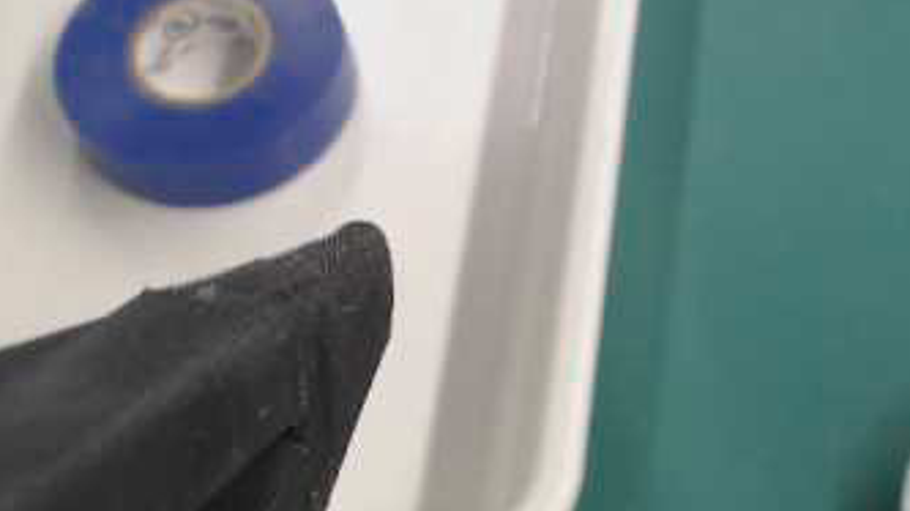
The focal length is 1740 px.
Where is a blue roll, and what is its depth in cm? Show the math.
Position in the image: (203, 64)
Edges: (74, 128), (338, 15)
Span in pixels = √((338 − 74)² + (128 − 15)²) = 287 px
Real span ≈ 7.3 cm
Distance = focal length × real span / span in pixels = 1740 × 7.3 / 287 = 44.3 cm
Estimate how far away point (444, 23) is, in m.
0.49
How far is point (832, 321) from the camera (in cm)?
43.5
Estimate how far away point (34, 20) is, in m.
0.49
